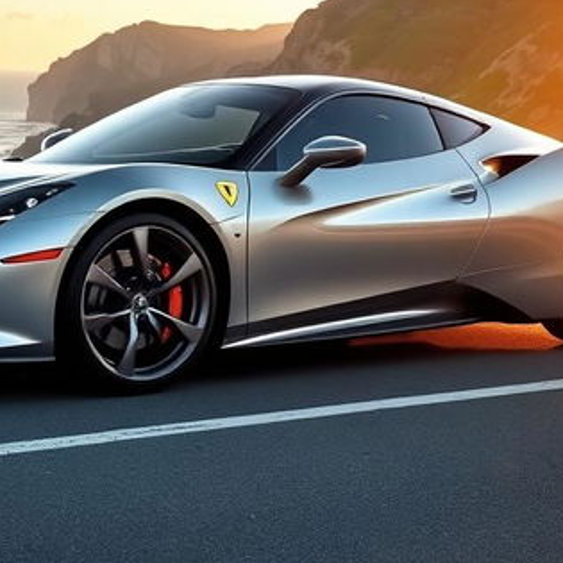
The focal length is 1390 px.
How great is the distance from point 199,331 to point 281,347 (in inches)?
50.0

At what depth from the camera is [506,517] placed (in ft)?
14.0

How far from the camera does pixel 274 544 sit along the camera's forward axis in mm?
3938

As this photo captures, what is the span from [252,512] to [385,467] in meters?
0.72

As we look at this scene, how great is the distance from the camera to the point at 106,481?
4.49 m

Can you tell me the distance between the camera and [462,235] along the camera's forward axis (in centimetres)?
677

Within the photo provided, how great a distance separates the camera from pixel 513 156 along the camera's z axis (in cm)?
713

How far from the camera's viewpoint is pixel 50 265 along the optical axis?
549 cm

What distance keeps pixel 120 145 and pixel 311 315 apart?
1.24 metres

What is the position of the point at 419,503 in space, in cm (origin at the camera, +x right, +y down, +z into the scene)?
(43, 68, 439)

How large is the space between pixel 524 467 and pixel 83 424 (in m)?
1.62

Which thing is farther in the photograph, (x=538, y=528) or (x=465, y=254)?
(x=465, y=254)

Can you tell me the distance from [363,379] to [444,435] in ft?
3.43

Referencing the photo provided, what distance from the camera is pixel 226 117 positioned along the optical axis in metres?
6.58

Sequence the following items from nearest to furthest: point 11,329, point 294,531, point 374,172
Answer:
point 294,531 → point 11,329 → point 374,172

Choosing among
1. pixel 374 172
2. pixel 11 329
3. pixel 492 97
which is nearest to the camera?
pixel 11 329

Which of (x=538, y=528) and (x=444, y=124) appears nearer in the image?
(x=538, y=528)

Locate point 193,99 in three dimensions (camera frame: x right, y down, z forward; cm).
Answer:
(-44, -91, 687)

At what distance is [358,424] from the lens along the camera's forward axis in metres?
5.41

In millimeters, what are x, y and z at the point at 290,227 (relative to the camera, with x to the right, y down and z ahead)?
(39, -237, 6134)

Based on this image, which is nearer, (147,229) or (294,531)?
(294,531)

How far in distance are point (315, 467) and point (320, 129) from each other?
2.21m

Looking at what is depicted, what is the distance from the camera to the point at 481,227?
6.84 metres
